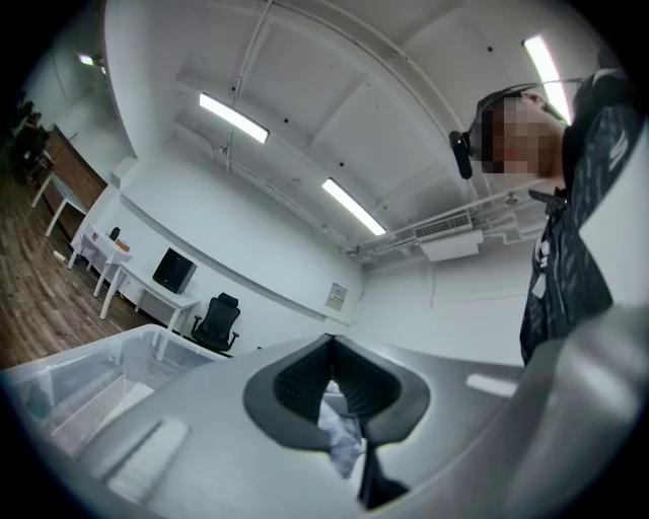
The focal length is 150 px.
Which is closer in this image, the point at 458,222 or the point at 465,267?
the point at 458,222

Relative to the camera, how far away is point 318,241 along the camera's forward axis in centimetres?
342.4

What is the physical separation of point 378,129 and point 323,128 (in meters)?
0.72

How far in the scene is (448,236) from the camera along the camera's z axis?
194.4 cm

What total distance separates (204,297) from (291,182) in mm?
2580

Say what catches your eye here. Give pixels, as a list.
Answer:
- cloth [341, 434]

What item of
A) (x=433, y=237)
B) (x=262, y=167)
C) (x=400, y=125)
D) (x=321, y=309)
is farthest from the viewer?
(x=321, y=309)

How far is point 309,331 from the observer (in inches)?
116.43

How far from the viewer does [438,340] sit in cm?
190.7

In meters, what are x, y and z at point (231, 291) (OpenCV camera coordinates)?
(-1.662, 0.552, 2.373)

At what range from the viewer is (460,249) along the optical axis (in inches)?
77.70

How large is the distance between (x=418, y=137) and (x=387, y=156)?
0.49m

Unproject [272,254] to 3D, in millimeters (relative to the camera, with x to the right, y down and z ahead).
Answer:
(-1055, -89, 2812)

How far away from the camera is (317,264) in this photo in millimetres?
3300

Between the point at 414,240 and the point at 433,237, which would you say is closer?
the point at 433,237

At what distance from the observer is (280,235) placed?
9.710ft

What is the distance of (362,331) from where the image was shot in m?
3.09

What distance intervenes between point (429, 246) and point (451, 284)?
787 millimetres
